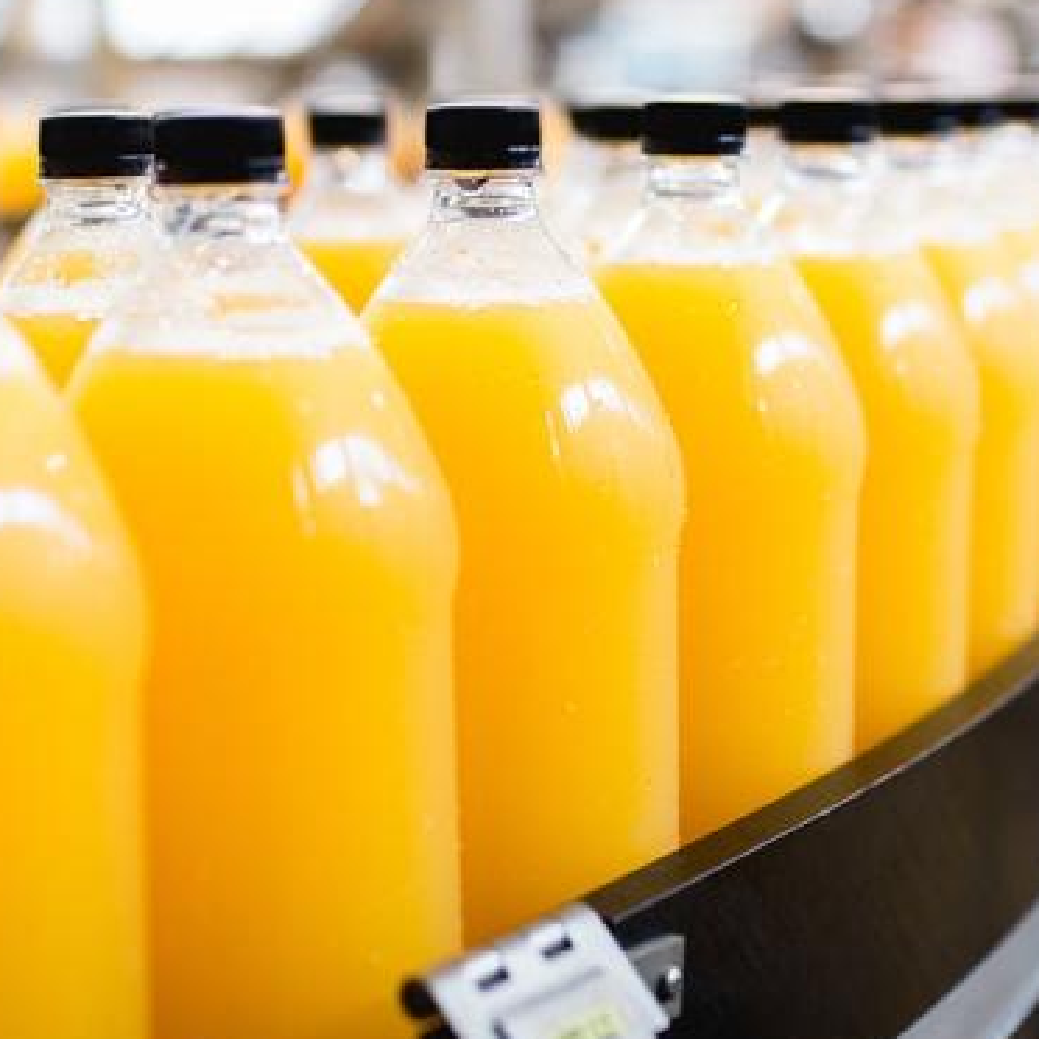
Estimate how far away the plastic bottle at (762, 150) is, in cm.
112.1
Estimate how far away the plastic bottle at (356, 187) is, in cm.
104.0
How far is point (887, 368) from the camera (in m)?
1.083
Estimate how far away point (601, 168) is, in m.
1.081
